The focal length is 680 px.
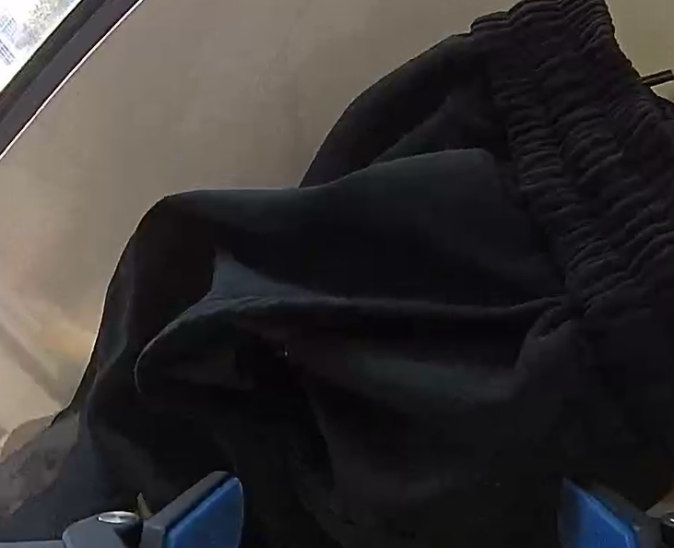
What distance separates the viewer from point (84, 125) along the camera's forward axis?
0.497m

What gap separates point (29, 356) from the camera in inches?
23.99

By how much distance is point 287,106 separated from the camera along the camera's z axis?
47.7 cm

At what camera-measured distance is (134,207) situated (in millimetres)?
526

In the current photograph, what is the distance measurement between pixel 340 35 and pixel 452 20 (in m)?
0.076

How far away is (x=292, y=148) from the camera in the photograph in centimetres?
49.2

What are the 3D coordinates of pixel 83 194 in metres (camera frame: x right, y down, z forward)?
(-0.204, -0.065, 0.524)

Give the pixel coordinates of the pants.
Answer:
(401, 331)

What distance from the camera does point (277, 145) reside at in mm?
491

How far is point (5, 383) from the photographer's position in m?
0.628

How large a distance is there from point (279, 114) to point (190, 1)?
105 mm

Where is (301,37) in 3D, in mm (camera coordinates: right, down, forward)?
(-26, -162, 453)

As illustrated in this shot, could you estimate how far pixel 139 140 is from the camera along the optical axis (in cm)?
49.9

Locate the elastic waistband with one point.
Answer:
(632, 184)
